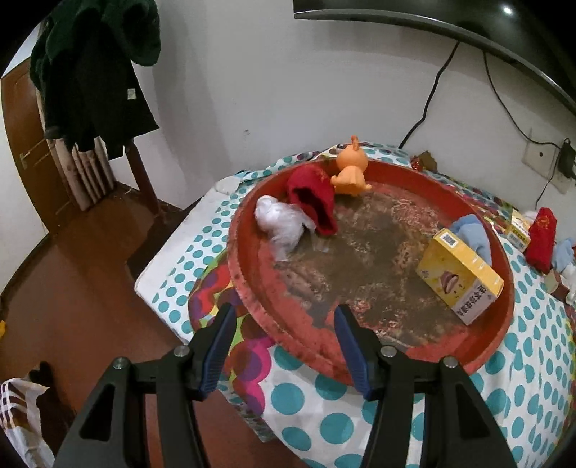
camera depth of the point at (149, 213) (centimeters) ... 145
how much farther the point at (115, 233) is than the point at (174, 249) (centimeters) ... 88
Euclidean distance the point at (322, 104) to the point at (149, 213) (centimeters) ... 150
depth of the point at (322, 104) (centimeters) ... 44
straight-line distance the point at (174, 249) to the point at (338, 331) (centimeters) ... 46
